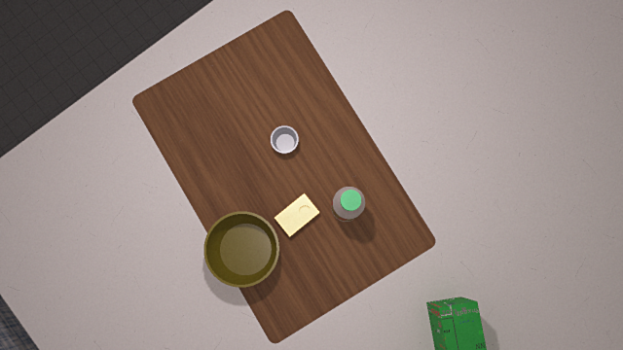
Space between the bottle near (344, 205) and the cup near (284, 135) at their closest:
10.0 centimeters
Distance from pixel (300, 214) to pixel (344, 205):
12.8 centimeters
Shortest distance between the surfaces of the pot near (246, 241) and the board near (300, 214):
1.5 centimeters
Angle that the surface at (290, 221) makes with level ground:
0 degrees
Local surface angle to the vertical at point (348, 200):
90 degrees
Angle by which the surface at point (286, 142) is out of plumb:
90 degrees
